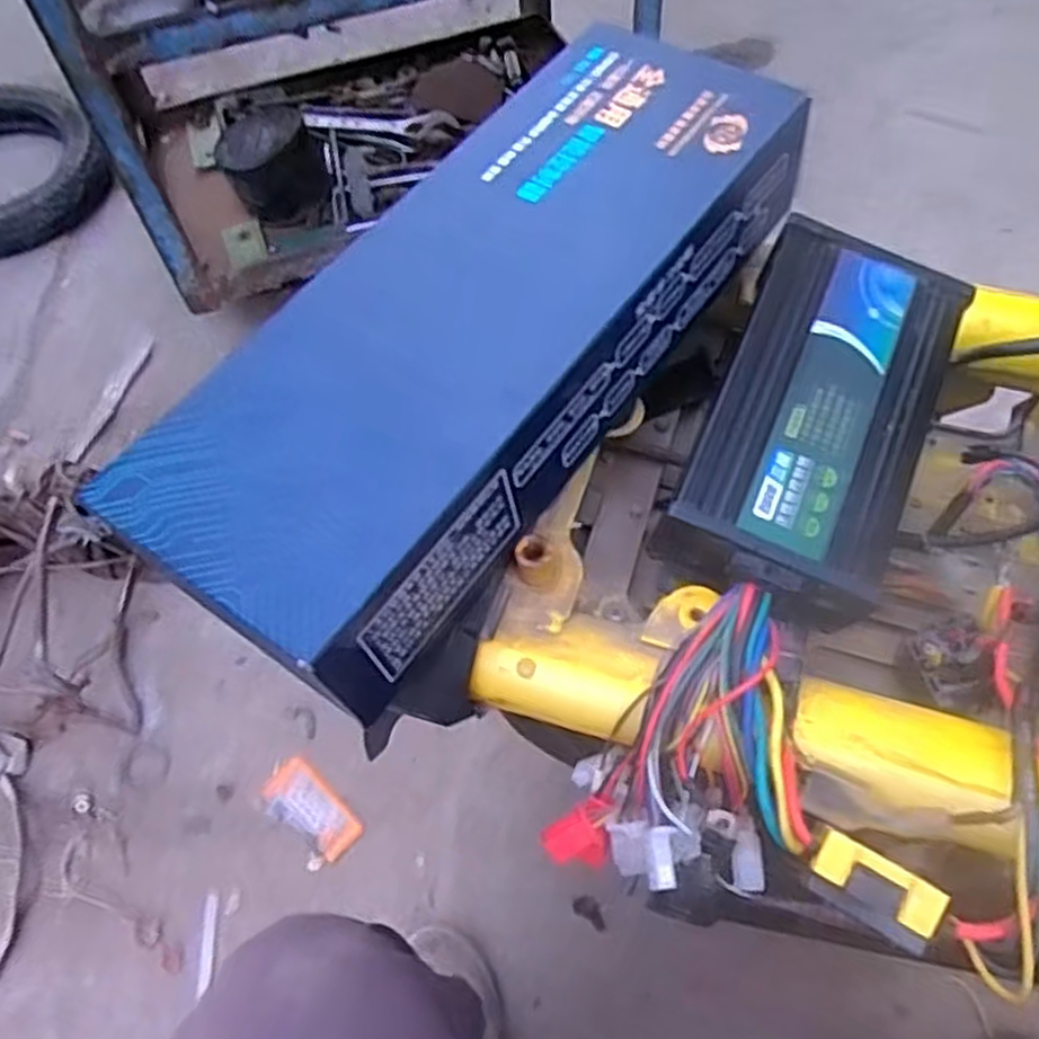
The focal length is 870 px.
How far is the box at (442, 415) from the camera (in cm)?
33.5
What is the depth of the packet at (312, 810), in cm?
90.0
